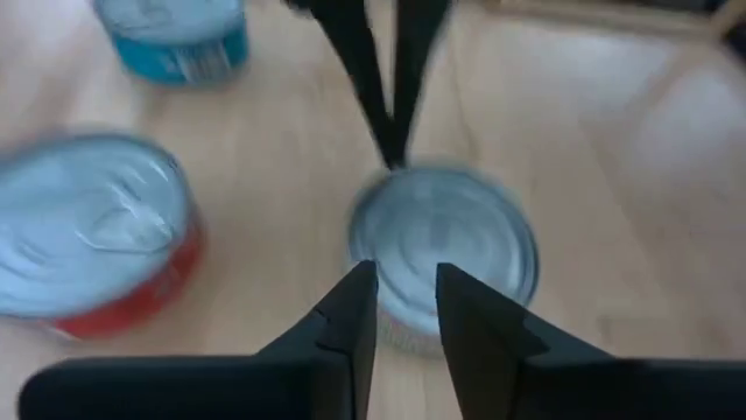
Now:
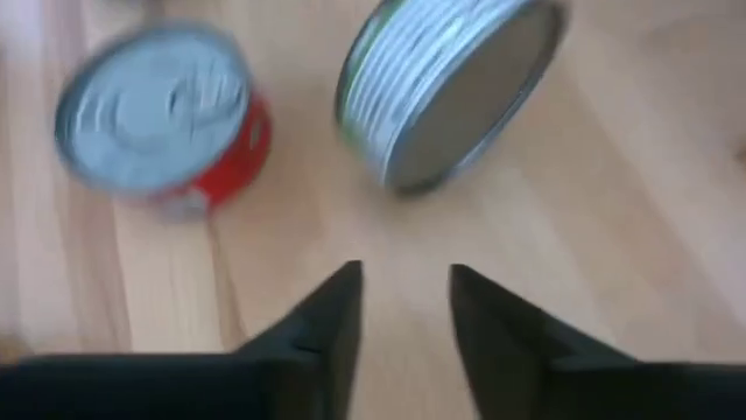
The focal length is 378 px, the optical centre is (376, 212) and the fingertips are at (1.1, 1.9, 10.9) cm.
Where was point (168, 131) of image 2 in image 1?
[82, 253]
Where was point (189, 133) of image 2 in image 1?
[105, 258]
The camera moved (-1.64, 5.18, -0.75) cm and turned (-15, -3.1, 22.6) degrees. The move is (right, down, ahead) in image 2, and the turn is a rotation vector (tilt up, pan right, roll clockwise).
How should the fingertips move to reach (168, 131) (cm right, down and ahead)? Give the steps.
In image 1: (82, 253)
Lens distortion: small
Corrected for the turn = (82, 253) rotated by (15, 3.1, -22.6) degrees = (138, 256)
Parallax in y = 256 - 131 = 125 px
Pixels from centre = 256 - 212 = 44 px
Depth = (focal length * move down - pixels from centre * move ahead) / parallax = (378 * 5.18 - 44 * (-0.75)) / 125 = (1958.04 - (-33)) / 125 = 1991.04 / 125 = 15.9 cm
Right of the camera = (x - centre x) * depth / focal length = (168 - 376) * 15.9 / 378 = -8.7 cm
Down from the camera = (y - centre y) * depth / focal length = (131 - 212) * 15.9 / 378 = -3.4 cm
From the fingertips = (right, down, depth) - fingertips = (-8.7, -3.4, 15.9) - (1.1, 1.9, 10.9) = (-9.8, -5.3, 5.0) cm
Between the fingers? no
